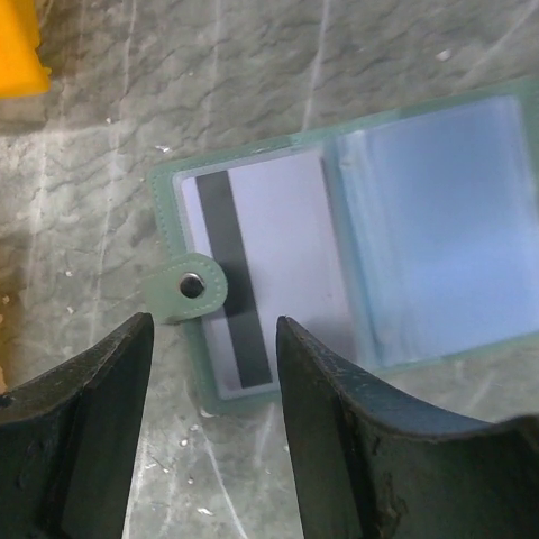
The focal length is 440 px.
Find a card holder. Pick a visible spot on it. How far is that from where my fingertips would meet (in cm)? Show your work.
Where the fingertips would meet: pixel (221, 327), depth ≈ 14.9 cm
Card holder: pixel (404, 230), depth ≈ 17.9 cm
Forward = object depth - fingertip depth = 17.9 - 14.9 = 3.0 cm
Right of the fingertips ≈ 7.5 cm
Down from the fingertips ≈ -3.6 cm
Distance = sqrt(forward^2 + right^2 + down^2) = sqrt(3.0^2 + 7.5^2 + (-3.6)^2) = 8.8 cm
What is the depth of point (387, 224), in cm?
17.9
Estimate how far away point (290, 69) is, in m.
0.173
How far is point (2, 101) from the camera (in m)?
0.174
